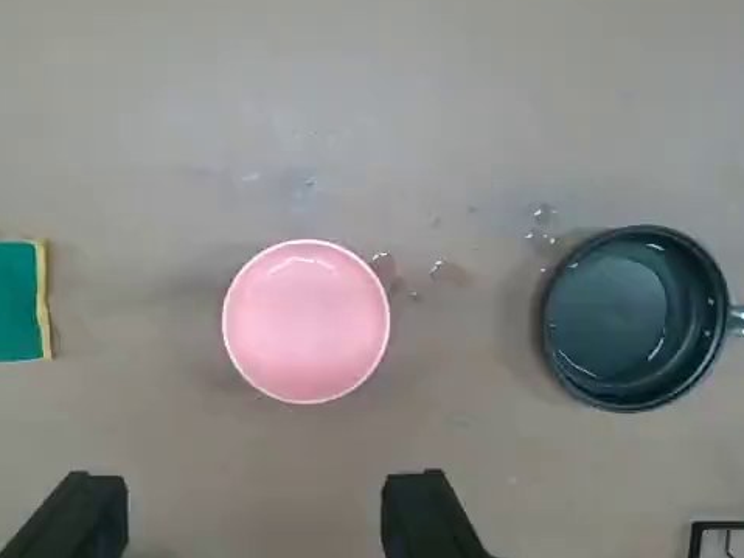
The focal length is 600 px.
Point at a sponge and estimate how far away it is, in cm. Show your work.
Pixel: (2, 302)
Edge pixels: (1, 241), (5, 360)
Apparent size = sqrt((5 - 1)^2 + (360 - 241)^2) = 119 px
Physical size ≈ 10.4 cm
Depth = focal length * physical size / apparent size = 600 * 10.4 / 119 = 52.4 cm
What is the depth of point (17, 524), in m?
0.568
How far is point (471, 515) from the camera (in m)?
0.570
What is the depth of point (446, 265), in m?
0.534
